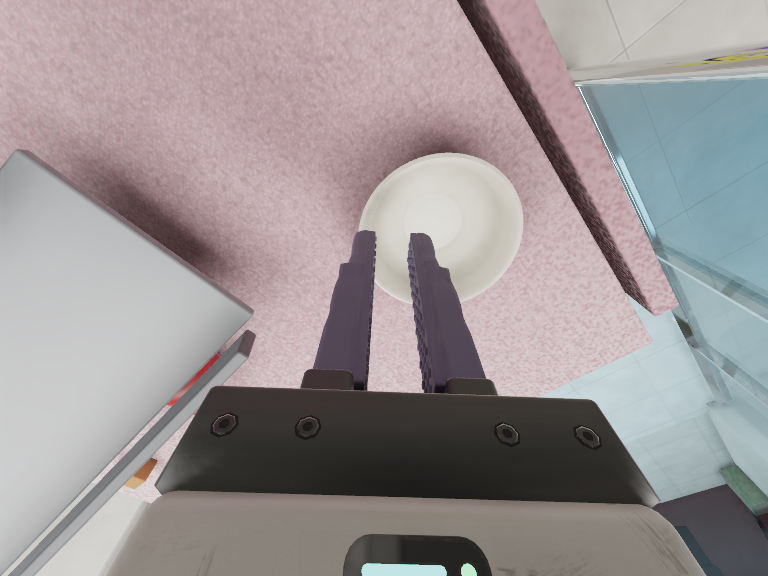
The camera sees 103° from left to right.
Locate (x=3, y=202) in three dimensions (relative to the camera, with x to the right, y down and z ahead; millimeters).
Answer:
(-195, -44, 156)

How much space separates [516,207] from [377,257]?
9.0cm

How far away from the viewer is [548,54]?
168 millimetres

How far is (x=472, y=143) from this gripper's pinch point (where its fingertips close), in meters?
0.089

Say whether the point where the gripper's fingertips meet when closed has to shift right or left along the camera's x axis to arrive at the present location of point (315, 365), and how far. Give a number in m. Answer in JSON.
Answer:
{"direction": "left", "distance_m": 0.023}

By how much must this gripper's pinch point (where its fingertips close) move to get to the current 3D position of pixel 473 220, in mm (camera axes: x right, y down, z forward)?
(57, -23, 42)

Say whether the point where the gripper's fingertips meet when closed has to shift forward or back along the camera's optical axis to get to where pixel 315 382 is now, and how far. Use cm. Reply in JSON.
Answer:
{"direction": "back", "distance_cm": 9.3}

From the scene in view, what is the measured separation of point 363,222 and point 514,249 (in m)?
0.095

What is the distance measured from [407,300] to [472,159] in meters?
0.096

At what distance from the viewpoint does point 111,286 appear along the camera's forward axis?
18.0cm

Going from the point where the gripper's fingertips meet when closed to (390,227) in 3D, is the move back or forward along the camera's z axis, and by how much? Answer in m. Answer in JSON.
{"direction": "forward", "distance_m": 0.043}

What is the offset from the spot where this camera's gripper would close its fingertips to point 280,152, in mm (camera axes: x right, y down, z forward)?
(-71, -64, 28)

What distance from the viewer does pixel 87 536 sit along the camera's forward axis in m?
1.049

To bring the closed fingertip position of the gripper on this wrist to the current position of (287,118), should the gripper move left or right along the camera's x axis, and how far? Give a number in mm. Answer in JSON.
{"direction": "left", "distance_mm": 63}

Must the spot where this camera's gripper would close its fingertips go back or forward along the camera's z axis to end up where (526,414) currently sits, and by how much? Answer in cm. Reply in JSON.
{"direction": "back", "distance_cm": 10.6}

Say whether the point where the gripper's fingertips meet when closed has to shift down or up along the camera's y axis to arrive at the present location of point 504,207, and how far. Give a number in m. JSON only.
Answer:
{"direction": "up", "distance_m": 0.026}

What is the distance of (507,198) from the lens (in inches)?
6.94

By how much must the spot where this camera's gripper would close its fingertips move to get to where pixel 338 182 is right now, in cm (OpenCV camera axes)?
(-3.5, -4.8, 3.8)

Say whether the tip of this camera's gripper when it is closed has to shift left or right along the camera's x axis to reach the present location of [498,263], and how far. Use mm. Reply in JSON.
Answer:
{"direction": "right", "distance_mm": 71}

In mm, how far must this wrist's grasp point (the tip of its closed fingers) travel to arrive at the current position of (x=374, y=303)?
99
